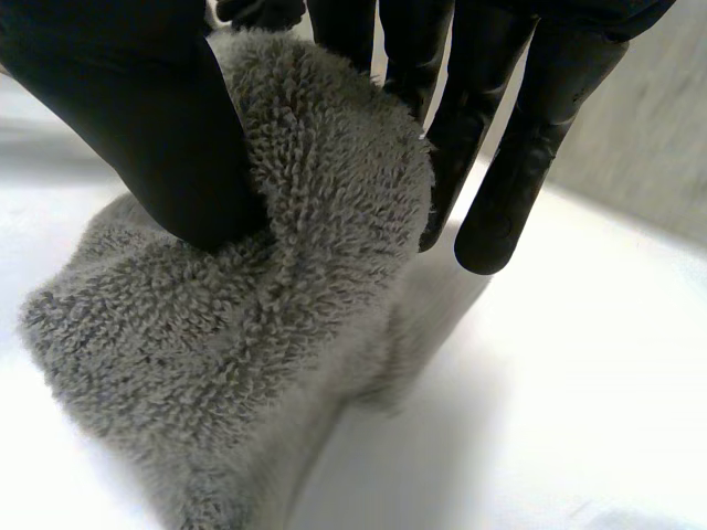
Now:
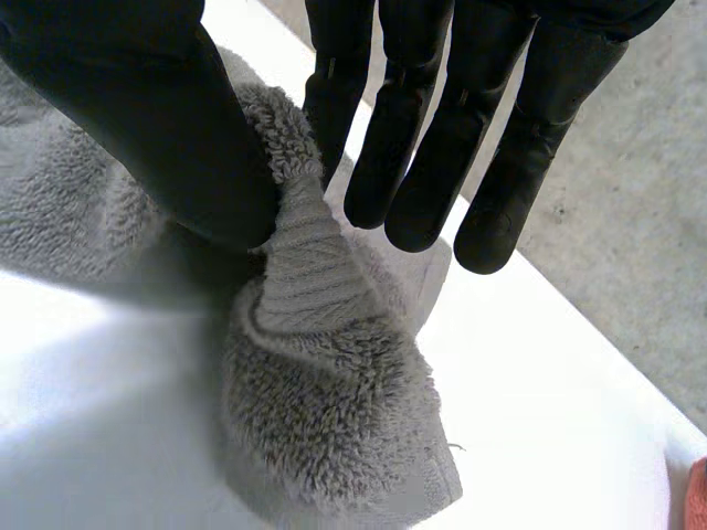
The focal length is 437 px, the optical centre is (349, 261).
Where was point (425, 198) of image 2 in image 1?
moved
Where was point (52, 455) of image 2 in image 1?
out of view
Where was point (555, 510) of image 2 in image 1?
out of view
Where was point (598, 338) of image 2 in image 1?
out of view
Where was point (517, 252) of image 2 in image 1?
[669, 238]
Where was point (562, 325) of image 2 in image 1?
out of view
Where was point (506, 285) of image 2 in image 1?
[694, 286]
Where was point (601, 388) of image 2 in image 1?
out of view
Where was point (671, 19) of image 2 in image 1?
out of view
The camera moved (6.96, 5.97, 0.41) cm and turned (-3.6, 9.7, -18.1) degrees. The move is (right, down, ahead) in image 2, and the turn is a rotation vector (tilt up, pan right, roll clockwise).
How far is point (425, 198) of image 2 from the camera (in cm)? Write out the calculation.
Same point in image 1: it moved, so can't triangulate
Depth by eye ≈ 12.9 cm
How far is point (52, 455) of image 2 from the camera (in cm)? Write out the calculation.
Same point in image 1: out of view, so can't triangulate
Depth by eye ≈ 11.5 cm
